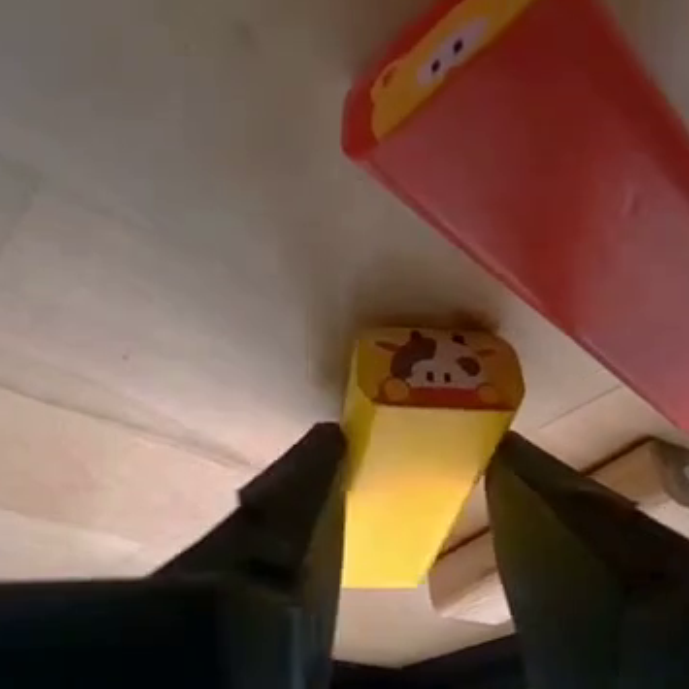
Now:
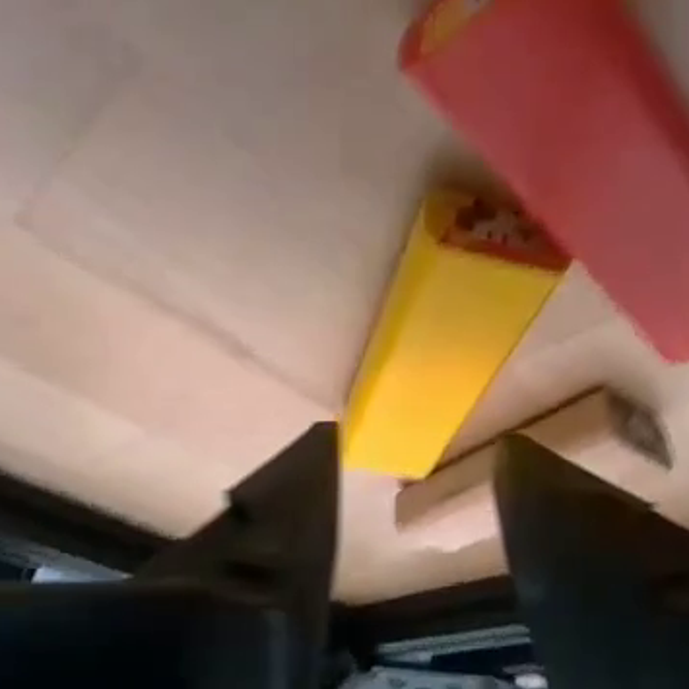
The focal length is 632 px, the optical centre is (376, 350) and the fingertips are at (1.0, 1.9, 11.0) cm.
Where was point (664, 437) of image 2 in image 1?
out of view
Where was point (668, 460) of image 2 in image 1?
out of view
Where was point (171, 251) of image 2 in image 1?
[122, 368]
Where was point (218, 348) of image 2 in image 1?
[196, 454]
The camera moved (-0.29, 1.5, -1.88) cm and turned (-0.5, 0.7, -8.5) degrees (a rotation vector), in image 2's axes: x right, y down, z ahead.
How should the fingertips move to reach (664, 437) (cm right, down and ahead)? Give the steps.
In image 1: out of view, so can't triangulate
Depth ≈ 15.2 cm
Right of the camera = (x - centre x) · depth / focal length = (664 - 376) · 15.2 / 632 = 6.9 cm
Down from the camera = (y - centre y) · depth / focal length = (437 - 350) · 15.2 / 632 = 2.1 cm
Offset = (right, down, depth) - fingertips = (6.9, 2.1, 15.2) - (1.0, 1.9, 11.0) = (5.9, 0.2, 4.2) cm
Is that point where the fingertips would close? no
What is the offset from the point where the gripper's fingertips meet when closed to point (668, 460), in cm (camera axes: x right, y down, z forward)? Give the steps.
In image 1: out of view, so can't triangulate
Depth ≈ 15.0 cm
Right of the camera = (x - centre x) · depth / focal length = (668 - 376) · 15.0 / 632 = 6.9 cm
Down from the camera = (y - centre y) · depth / focal length = (460 - 350) · 15.0 / 632 = 2.6 cm
Offset = (right, down, depth) - fingertips = (6.9, 2.6, 15.0) - (1.0, 1.9, 11.0) = (5.9, 0.7, 4.0) cm
Is that point where the fingertips would close? no
